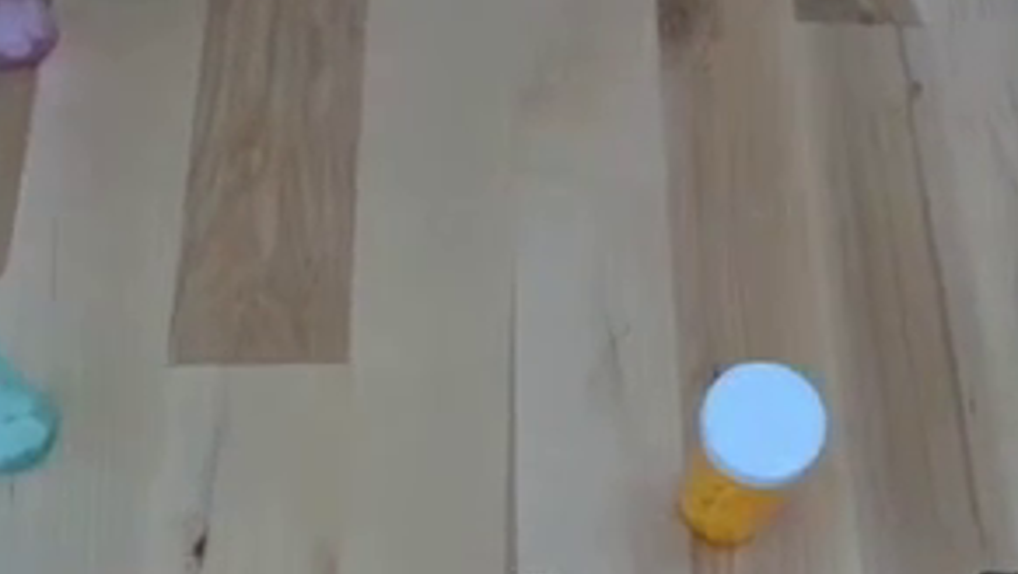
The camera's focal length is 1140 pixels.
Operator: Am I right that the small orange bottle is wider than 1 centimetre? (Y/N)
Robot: Y.
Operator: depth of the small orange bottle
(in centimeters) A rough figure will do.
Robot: 24 centimetres.
